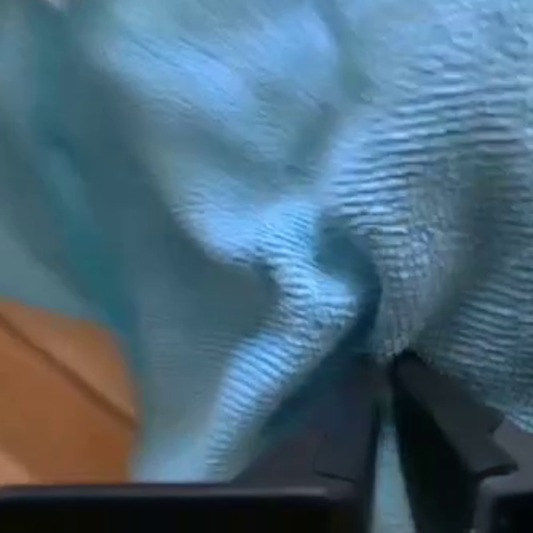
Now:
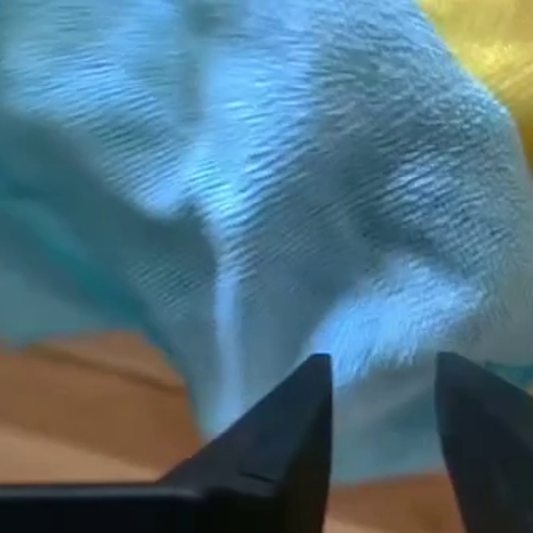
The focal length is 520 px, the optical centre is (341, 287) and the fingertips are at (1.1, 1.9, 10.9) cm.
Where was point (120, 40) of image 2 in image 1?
[254, 42]
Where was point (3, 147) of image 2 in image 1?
[65, 90]
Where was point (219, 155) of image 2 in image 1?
[309, 222]
